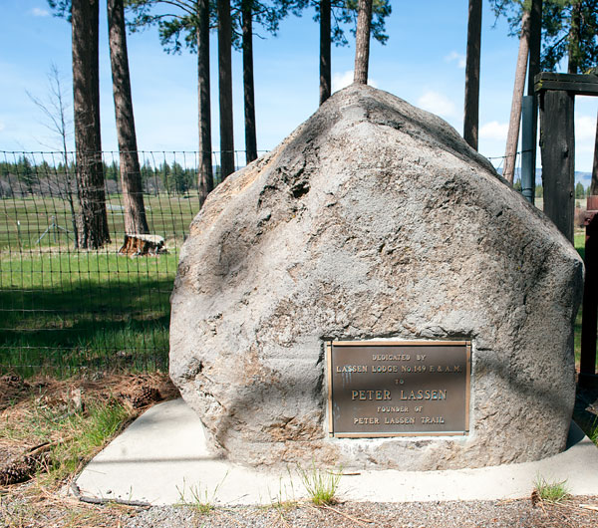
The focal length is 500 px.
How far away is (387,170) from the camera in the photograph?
2596mm

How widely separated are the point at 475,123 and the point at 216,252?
10488 millimetres

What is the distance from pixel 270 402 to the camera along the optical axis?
8.82ft

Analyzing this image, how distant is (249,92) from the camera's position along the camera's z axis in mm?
16969

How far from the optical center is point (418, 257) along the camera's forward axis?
2.61m

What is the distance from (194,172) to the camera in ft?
16.7

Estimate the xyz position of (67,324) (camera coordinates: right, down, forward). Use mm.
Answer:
(-2802, 729, 6082)

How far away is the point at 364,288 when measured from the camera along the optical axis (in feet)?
8.58

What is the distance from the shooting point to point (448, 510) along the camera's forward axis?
2.44 metres

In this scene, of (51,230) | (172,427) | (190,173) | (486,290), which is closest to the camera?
(486,290)

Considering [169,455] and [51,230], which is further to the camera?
[51,230]

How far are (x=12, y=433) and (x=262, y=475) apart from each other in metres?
1.93

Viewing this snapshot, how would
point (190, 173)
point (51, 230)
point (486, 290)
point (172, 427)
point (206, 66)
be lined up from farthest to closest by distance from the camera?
1. point (51, 230)
2. point (206, 66)
3. point (190, 173)
4. point (172, 427)
5. point (486, 290)

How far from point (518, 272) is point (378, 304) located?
760 mm

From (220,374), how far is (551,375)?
5.93ft

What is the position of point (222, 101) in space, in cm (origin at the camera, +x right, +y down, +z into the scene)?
(-183, -392, 1209)

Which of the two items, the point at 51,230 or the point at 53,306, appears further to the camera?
the point at 51,230

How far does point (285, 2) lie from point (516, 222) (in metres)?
15.5

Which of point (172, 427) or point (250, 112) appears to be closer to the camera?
point (172, 427)

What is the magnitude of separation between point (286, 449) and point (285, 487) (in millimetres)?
195

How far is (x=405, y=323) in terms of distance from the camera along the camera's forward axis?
2.65 metres

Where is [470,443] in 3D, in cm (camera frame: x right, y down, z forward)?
(93, 98, 273)

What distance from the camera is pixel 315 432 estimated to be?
2.73 meters
